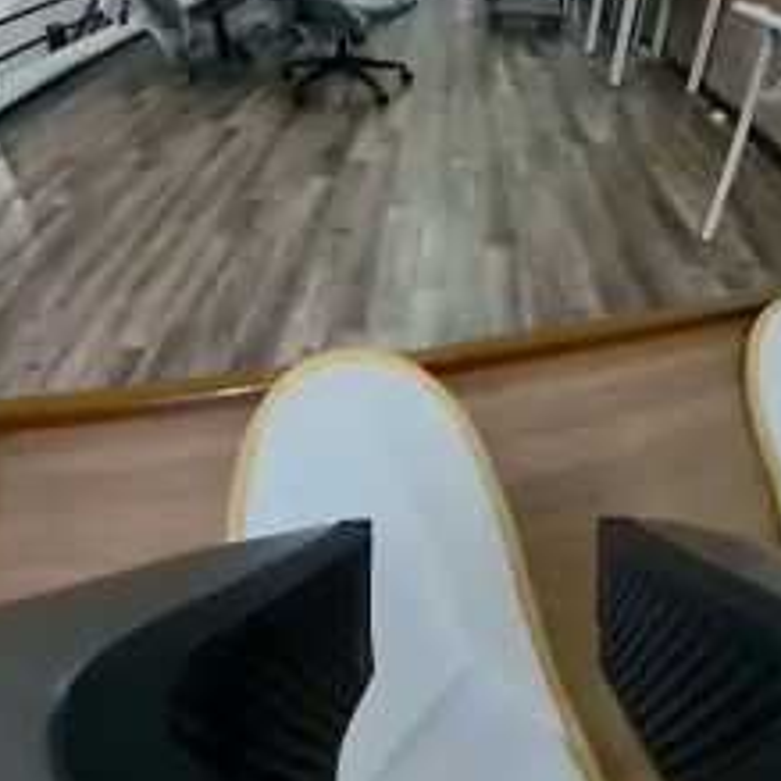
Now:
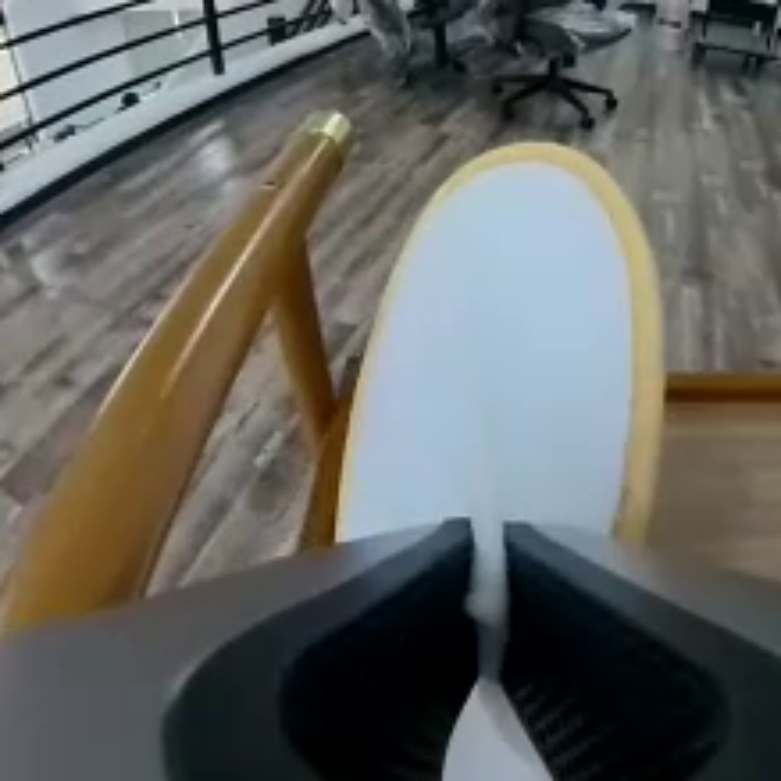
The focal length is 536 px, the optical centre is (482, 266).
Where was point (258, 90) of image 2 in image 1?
[33, 107]
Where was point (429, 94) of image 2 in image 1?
[215, 88]
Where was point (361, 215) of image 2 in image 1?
[145, 227]
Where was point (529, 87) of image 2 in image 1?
[319, 69]
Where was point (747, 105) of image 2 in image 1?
[544, 66]
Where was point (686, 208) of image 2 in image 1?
[486, 172]
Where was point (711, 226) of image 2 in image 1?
[512, 186]
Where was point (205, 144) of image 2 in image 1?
out of view
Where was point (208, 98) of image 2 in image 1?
out of view
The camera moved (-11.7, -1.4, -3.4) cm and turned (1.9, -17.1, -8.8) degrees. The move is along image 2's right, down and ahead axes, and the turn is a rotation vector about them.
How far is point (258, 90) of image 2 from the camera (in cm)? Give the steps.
In image 1: (33, 107)
Lens distortion: too large to triangulate
Depth ≈ 277.3 cm
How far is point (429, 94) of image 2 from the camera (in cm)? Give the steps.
In image 1: (215, 88)
Lens distortion: too large to triangulate
Depth ≈ 277.5 cm
